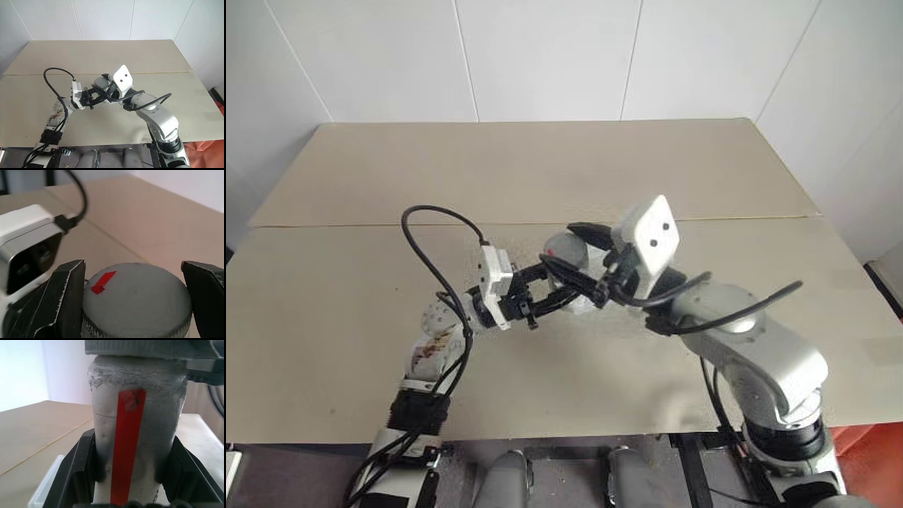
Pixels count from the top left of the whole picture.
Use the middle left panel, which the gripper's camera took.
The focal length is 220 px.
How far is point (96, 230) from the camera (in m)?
0.478
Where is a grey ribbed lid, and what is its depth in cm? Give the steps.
Location: (136, 307)
Edge pixels: (83, 309), (191, 309)
Span in pixels = 191 - 83 = 108 px
Actual span ~ 4.2 cm
Distance from the camera = focal length * actual span / span in pixels = 220 * 4.2 / 108 = 8.6 cm
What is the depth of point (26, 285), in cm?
14.0
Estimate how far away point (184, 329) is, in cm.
8.1
